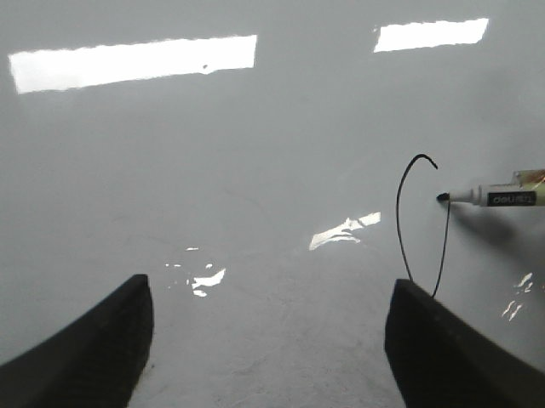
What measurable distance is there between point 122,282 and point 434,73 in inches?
10.52

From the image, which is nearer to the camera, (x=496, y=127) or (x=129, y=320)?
(x=129, y=320)

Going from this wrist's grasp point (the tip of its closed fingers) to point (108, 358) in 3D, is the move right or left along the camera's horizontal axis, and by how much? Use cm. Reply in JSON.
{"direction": "left", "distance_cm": 3.3}

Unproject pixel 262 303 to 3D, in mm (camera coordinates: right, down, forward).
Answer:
(-6, 62, 223)

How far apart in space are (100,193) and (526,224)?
0.315 metres

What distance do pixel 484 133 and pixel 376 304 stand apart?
0.573 feet

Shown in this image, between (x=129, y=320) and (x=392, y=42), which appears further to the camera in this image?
(x=392, y=42)

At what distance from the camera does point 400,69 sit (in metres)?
0.309

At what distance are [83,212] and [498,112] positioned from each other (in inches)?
12.72

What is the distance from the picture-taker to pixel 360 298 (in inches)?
9.84

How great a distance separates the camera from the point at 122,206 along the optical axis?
8.01 inches

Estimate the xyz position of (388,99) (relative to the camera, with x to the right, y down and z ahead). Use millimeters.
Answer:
(82, -62, 297)

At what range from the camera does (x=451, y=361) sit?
0.083m

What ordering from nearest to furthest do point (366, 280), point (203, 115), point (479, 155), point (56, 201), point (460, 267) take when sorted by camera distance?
point (56, 201) → point (203, 115) → point (366, 280) → point (460, 267) → point (479, 155)

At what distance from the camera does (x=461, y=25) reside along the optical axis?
0.351 m

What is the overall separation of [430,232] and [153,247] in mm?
185

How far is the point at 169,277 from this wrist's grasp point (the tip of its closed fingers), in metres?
0.103

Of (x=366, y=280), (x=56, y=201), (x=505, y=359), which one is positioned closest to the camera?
(x=505, y=359)

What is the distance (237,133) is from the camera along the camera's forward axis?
0.239 metres

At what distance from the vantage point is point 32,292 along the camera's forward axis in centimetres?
18.0

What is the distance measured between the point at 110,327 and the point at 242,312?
0.454 feet

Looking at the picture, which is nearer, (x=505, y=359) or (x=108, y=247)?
(x=505, y=359)

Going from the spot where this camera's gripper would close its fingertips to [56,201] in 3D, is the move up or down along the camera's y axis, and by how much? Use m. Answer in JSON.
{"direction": "up", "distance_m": 0.027}

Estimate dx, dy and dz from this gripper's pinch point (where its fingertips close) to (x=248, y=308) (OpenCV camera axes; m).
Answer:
(-0.013, 0.031, 0.103)

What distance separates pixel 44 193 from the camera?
0.624ft

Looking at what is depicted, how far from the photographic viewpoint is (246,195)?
0.232 m

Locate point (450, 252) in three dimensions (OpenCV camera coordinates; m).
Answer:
(0.122, 0.045, 0.292)
